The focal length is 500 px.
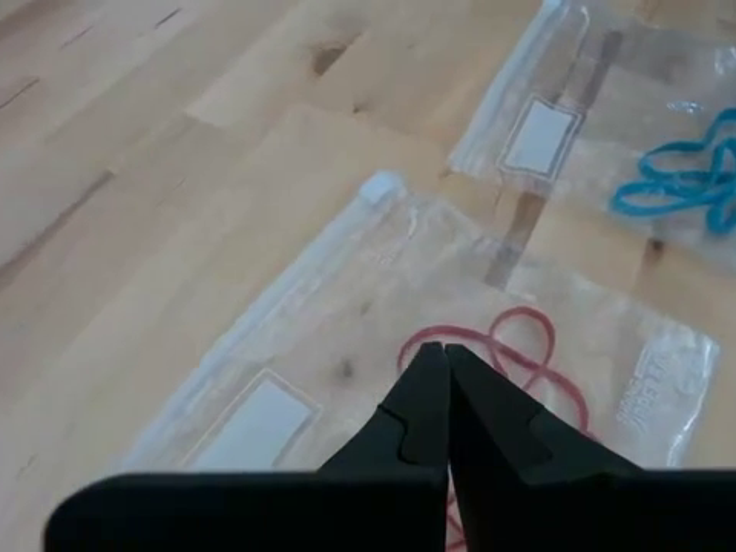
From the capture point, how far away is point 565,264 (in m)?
0.203

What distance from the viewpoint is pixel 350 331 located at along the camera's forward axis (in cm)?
18.7

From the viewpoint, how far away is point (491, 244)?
8.18 inches

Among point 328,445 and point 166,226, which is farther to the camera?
point 166,226

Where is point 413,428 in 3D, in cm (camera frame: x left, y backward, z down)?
(-0.6, -6.6, 2.1)

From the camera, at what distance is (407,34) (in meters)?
0.281

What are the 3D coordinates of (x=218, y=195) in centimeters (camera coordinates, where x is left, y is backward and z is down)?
(6.4, -22.0, -3.5)

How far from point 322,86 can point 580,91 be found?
5.36 inches

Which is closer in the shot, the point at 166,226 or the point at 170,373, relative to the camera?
the point at 170,373

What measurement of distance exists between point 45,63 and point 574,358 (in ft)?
0.950

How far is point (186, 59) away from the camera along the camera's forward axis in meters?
0.267

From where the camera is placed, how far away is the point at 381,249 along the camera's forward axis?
0.206 metres

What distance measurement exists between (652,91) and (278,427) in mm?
255

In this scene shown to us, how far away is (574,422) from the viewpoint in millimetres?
169

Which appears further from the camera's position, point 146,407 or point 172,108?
point 172,108

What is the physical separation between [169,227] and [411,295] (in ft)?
0.342

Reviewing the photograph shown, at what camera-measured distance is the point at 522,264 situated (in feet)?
0.665

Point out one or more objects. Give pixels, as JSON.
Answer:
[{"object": "clear plastic bag", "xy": [302, 331]}]
